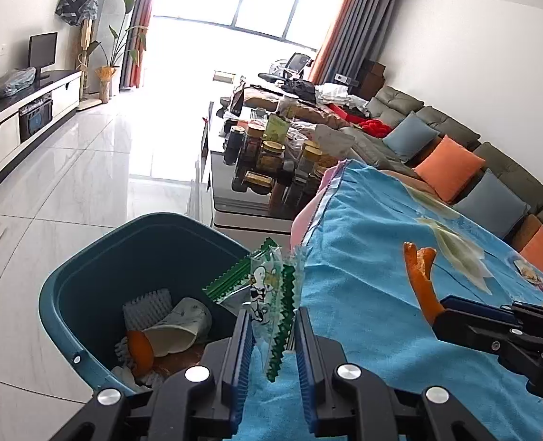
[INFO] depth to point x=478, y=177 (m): 1.42
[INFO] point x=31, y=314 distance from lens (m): 0.63
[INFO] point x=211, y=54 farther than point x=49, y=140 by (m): 2.27
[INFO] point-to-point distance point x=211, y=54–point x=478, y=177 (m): 3.83
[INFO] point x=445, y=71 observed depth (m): 2.05
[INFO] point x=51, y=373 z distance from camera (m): 0.53
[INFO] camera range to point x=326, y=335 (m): 0.16
